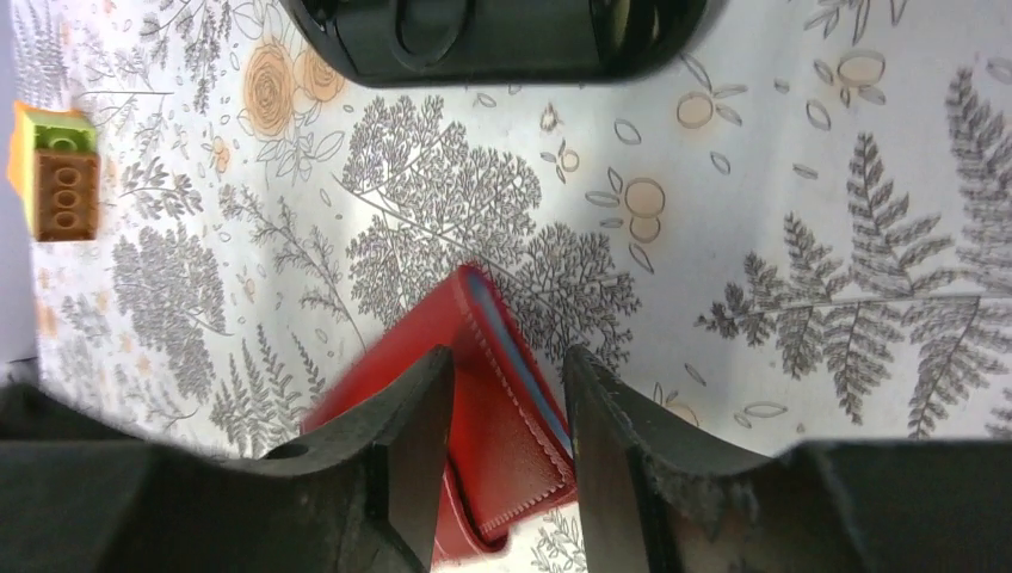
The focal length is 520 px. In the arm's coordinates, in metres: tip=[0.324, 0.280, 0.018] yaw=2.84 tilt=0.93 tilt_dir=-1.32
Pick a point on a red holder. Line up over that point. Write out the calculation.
Red holder: at (507, 476)
Where the gripper would land: (508, 355)
Error right in the picture ≈ 0.002 m
Error up in the picture ≈ -0.035 m
Picture right, in the arm's axes = (cos(yaw), sin(yaw)) = (cos(2.84), sin(2.84)) = (-0.955, 0.297)
Picture up, in the arm's axes = (-sin(yaw), cos(yaw)) = (-0.297, -0.955)
Move = error right × picture right + error up × picture up = 0.002 × (-0.955, 0.297) + (-0.035) × (-0.297, -0.955) = (0.008, 0.034) m
Goal = tip + move = (0.324, 0.280) + (0.008, 0.034) = (0.332, 0.314) m
Distance to move = √(0.008² + 0.034²) = 0.035 m
Already lined up (within 0.02 m)? 0.035 ≥ 0.02, so no
